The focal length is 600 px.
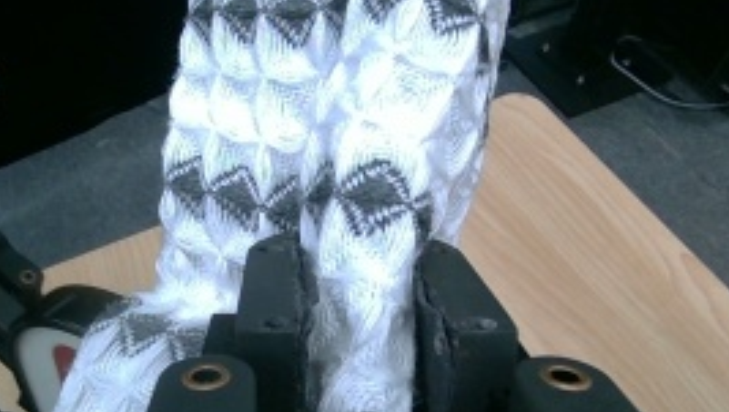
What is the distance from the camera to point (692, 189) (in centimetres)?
134.6

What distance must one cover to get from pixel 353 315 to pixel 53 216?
1.258 meters

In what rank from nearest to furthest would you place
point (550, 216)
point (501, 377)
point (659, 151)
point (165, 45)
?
point (501, 377) → point (550, 216) → point (165, 45) → point (659, 151)

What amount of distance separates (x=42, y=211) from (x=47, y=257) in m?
0.129

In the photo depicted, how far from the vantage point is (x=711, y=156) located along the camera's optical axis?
140.0 cm

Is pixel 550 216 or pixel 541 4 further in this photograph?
pixel 541 4

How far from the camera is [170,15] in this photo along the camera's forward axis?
119.1 cm

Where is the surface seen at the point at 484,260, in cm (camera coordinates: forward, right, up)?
(46.7, 9.1, -4.3)

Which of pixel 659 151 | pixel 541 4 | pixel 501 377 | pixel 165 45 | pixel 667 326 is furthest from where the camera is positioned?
pixel 541 4

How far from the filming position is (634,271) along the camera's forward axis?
0.461m

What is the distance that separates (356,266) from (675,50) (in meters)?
1.588

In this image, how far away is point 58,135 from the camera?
48.46 inches

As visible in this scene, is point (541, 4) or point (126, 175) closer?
point (126, 175)

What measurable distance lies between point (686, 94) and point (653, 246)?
119.1 cm

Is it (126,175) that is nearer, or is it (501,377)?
(501,377)

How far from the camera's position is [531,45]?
5.254ft

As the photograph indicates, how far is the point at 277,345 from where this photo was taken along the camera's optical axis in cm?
7.3

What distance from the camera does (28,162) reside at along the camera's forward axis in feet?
4.126

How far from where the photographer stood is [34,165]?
1249 millimetres

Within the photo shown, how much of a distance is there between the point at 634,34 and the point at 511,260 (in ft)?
4.190

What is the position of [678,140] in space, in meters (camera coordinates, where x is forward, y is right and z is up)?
(1.431, 0.701, 0.144)

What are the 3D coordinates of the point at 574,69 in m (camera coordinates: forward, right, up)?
(1.542, 0.507, 0.330)

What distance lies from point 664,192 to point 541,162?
942mm
